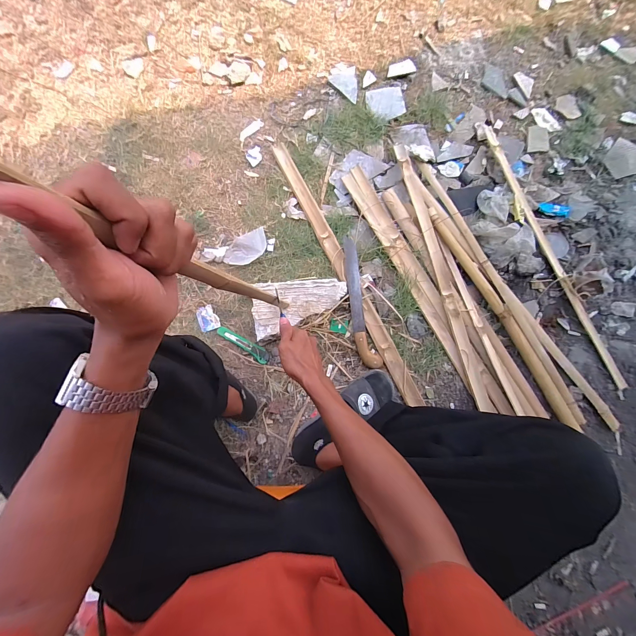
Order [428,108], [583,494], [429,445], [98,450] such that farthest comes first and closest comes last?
[428,108], [429,445], [583,494], [98,450]

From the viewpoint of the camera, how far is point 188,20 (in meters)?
0.875

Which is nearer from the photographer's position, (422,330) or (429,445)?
(429,445)

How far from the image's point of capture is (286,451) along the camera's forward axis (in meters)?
0.656

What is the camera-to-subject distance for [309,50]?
0.877 meters

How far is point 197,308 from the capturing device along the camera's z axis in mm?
716

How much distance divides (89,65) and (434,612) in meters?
1.347

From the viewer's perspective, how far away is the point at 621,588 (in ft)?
2.051

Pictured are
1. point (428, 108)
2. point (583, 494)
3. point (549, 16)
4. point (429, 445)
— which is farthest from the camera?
point (549, 16)

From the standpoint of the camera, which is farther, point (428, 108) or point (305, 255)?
point (428, 108)

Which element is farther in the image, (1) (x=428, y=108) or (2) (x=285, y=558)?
(1) (x=428, y=108)

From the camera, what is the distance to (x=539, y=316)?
75.0 cm

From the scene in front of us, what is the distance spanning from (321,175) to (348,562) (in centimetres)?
82.1

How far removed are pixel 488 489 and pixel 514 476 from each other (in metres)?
0.031

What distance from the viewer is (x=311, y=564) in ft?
0.983

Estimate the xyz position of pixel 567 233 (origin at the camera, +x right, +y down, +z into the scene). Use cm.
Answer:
(68.5, -23.3, 80.1)

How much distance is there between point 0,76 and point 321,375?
122.7 centimetres

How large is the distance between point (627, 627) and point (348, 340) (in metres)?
0.845

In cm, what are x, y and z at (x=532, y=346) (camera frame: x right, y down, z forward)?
(50.6, 6.8, 68.9)

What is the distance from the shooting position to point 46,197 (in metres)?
0.109

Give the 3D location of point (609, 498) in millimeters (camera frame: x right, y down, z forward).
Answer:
(298, 184, 298)

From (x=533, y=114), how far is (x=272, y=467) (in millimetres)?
1221

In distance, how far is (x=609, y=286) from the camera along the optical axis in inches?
29.39
